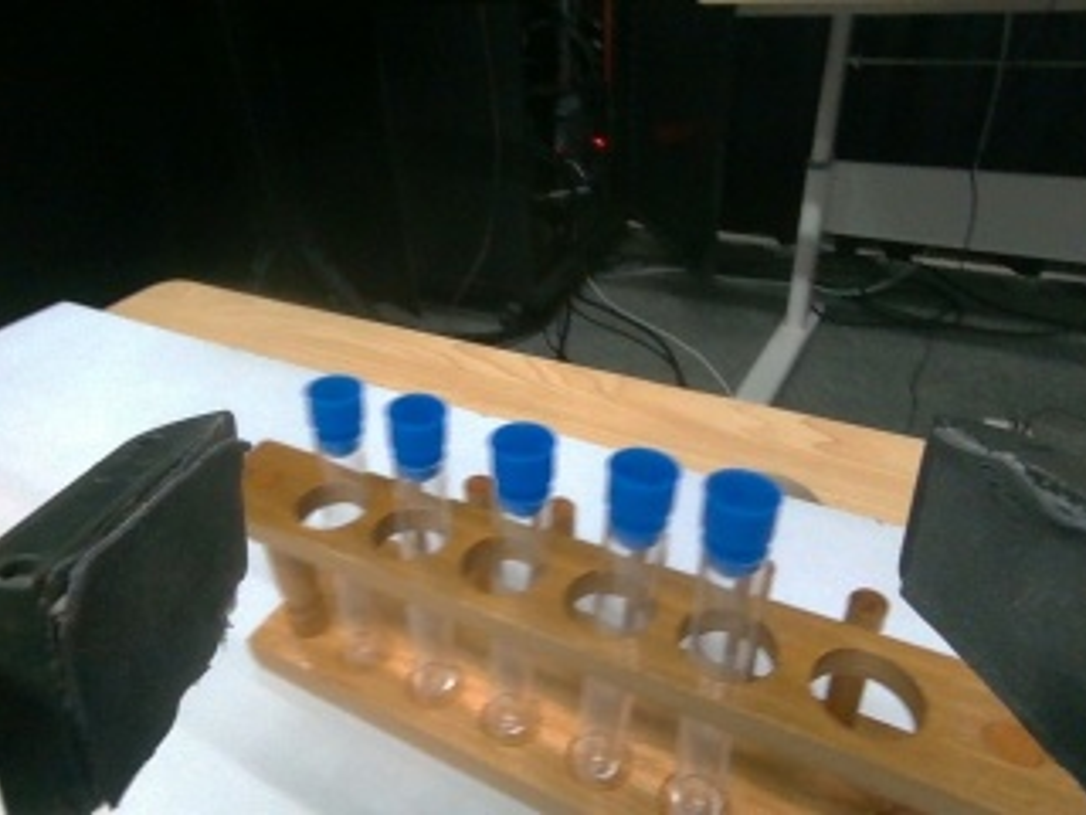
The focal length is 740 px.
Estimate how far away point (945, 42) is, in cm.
147.1
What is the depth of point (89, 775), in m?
0.062
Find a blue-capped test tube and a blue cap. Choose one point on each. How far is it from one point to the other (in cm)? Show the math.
Blue-capped test tube: at (520, 443), depth ≈ 17.8 cm
Blue cap: at (741, 490), depth ≈ 15.6 cm
Gap in the image plane ≈ 4.7 cm
Depth gap = 17.8 - 15.6 = 2.2 cm
Distance = √(gap in the image plane² + depth gap²) = √(4.7² + 2.2²) = 5.2 cm
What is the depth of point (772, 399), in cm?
146.3
